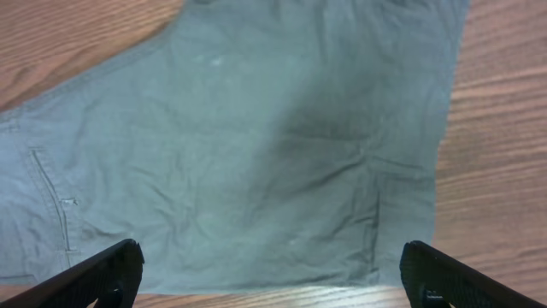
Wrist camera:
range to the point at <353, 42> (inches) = 9.6
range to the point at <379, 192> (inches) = 10.7
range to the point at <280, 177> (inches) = 11.3
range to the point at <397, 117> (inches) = 10.0
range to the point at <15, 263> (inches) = 15.2
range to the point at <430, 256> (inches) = 3.1
